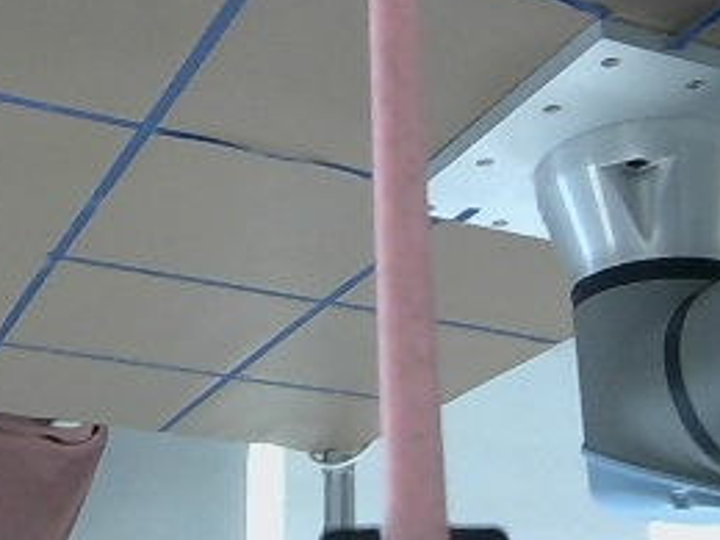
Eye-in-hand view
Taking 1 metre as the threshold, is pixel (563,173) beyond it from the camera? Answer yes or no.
no
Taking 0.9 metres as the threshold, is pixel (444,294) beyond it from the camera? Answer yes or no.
yes
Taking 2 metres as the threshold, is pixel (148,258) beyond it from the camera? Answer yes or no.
no
